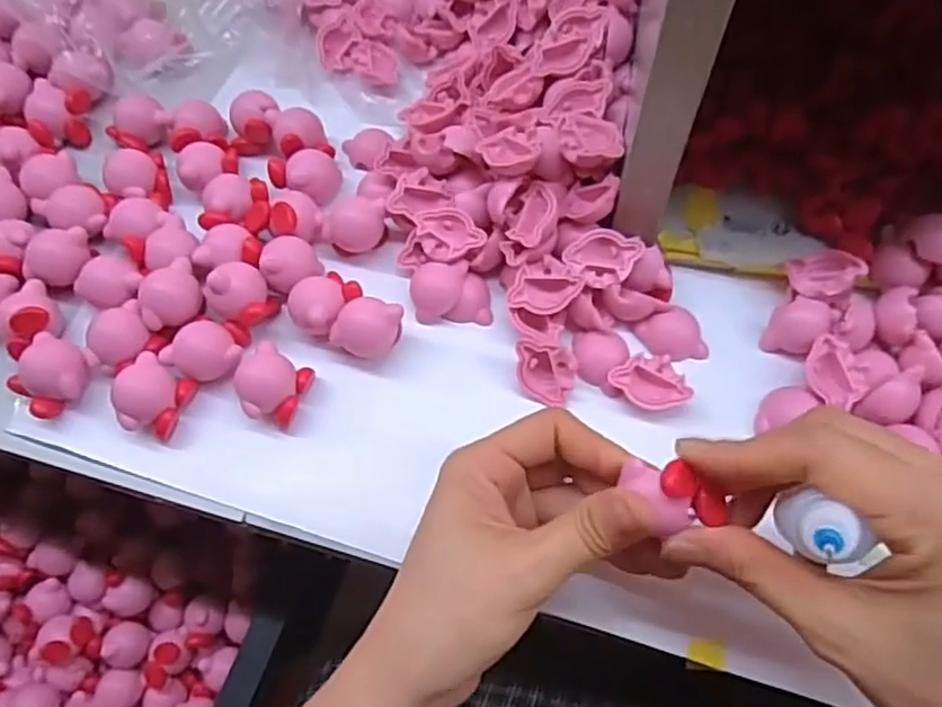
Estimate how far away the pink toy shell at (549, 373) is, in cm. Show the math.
Opposite edges: (547, 343), (547, 406)
Actual span ≈ 3.0 cm
Span in pixels = 406 - 343 = 63 px
Focal length ≈ 700 px
Depth = focal length * actual span / span in pixels = 700 * 3.0 / 63 = 33.3 cm
